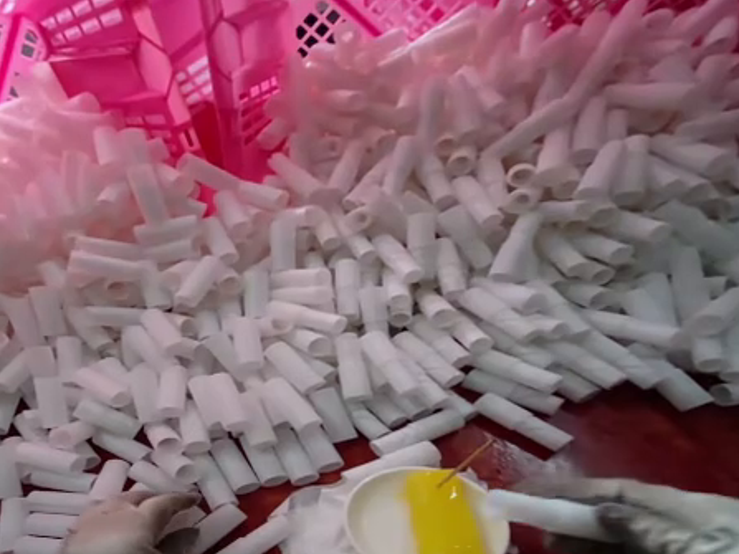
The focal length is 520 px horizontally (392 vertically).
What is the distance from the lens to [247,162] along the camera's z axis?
545 millimetres

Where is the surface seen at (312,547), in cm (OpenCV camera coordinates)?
(-2.9, 22.8, 29.3)

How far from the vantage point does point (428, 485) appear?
327 mm

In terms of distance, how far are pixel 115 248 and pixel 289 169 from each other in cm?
19.1

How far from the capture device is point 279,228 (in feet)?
1.607

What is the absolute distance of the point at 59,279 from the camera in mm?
431

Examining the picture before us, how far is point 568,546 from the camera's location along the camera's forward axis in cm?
26.8

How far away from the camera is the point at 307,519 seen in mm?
320

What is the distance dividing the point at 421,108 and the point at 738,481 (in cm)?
45.8

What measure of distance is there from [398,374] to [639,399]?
0.618 ft

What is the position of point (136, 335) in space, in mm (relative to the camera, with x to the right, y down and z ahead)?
(-189, 56, 405)

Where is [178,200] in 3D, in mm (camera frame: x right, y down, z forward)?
(-162, -86, 463)

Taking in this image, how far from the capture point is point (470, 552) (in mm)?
288

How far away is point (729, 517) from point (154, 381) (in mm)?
355

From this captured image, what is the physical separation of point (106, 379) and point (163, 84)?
0.311m

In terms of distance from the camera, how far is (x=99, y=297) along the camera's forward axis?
0.440 m

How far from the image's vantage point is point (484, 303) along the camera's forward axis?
0.464 m
